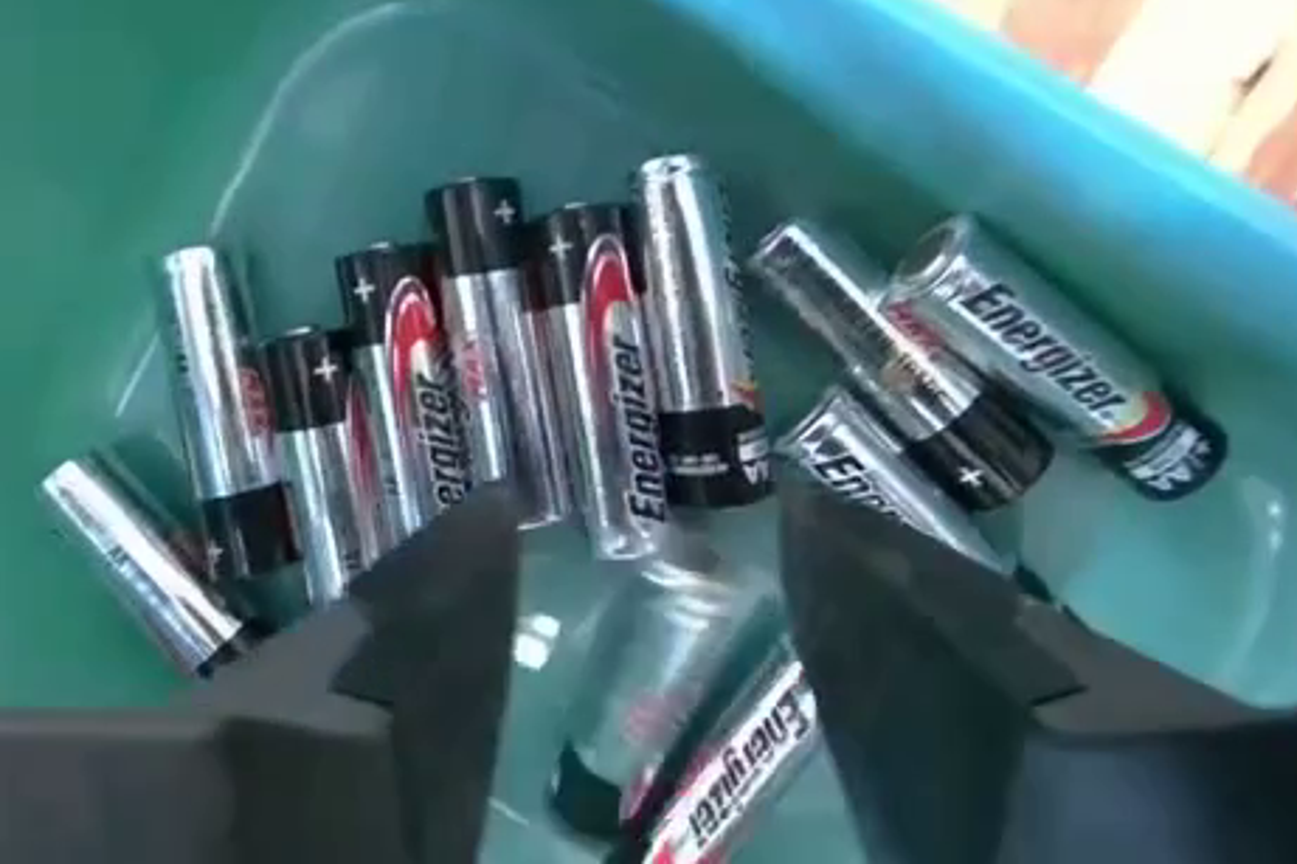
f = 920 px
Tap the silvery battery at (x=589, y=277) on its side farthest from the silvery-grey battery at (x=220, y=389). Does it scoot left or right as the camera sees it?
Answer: Left
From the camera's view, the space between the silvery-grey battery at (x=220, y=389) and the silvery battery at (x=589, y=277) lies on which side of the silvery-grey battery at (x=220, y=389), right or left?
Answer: Right
